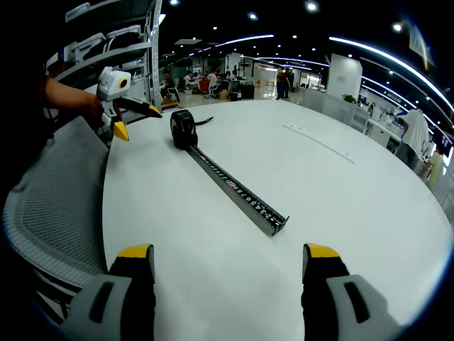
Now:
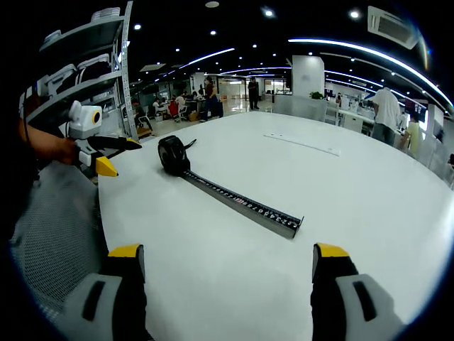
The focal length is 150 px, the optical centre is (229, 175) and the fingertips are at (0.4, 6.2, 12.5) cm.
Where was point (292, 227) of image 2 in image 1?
[274, 224]
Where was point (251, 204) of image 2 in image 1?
[242, 190]
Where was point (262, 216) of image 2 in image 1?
[248, 205]
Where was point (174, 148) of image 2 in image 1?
[184, 122]
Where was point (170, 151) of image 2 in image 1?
[180, 125]
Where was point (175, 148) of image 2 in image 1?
[185, 122]
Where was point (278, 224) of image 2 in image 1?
[261, 217]
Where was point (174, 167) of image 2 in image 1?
[181, 140]
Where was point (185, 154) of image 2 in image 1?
[194, 130]
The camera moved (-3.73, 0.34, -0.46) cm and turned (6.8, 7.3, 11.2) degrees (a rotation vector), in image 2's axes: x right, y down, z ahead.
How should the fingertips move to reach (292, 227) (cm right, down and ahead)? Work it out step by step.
Same point in image 1: (274, 224)
Lens distortion: too large to triangulate
Depth by eye ~ 18.4 cm
Right of the camera ~ 8.5 cm
Down from the camera ~ 7.0 cm
From the fingertips = (right, down, depth) - fingertips = (8.5, 7.0, 18.4) - (0.4, 6.2, 12.5) = (8.1, 0.8, 5.9) cm
Is that point where the fingertips would close? no
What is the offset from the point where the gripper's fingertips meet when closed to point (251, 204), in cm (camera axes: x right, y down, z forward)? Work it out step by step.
Same point in image 1: (242, 190)
Lens distortion: small
Corrected for the turn = (242, 190) rotated by (-6.8, -7.3, -11.2) degrees = (227, 207)
Shift in x = 227 - 251 = -24 px
Pixels from centre = 227 - 229 = -2 px
Depth = (focal length * move right - pixels from centre * move ahead) / shift = (150 * (-3.73) - (-2) * (-0.46)) / (-24) = (-559.5 - 0.92) / (-24) = -560.42 / (-24) = 23.4 cm
Right of the camera = (x - centre x) * depth / focal length = (251 - 229) * 23.4 / 150 = 3.4 cm
Down from the camera = (y - centre y) * depth / focal length = (204 - 175) * 23.4 / 150 = 4.5 cm
From the fingertips = (right, down, depth) - fingertips = (3.4, 4.5, 23.4) - (0.4, 6.2, 12.5) = (3.0, -1.7, 10.9) cm
Is that point where the fingertips would close? no
